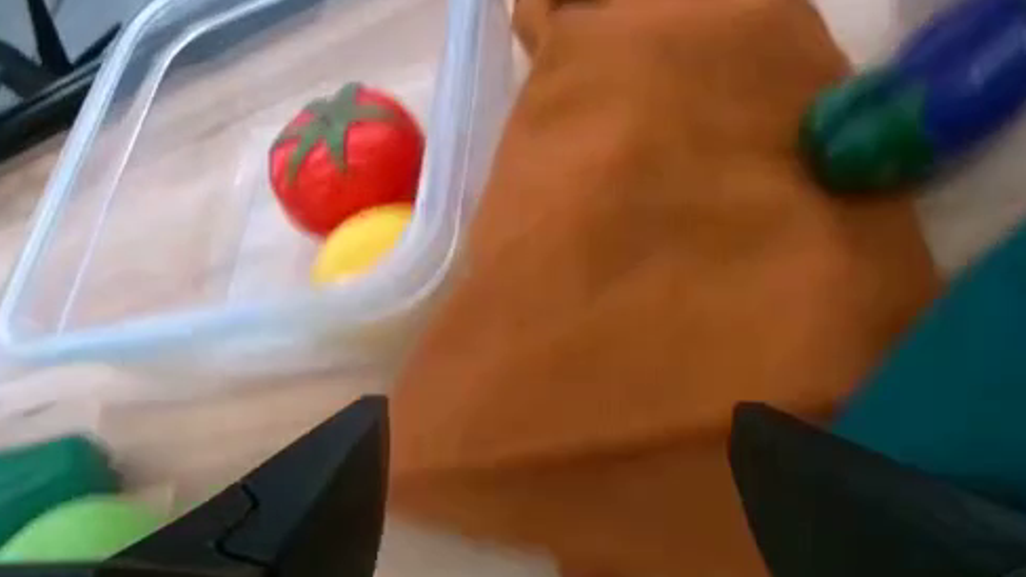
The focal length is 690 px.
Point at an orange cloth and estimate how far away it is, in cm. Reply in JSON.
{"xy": [679, 287], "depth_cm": 14.6}
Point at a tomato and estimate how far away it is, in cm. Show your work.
Location: (348, 150)
Edge pixels: (275, 194), (415, 125)
Size in the image = sqrt((415 - 275)^2 + (194 - 125)^2) = 156 px
Real size: about 5.1 cm
Distance from the camera = focal length * real size / size in the image = 690 * 5.1 / 156 = 22.6 cm
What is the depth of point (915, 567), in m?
0.069
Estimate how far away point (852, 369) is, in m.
0.141
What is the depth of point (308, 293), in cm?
16.4
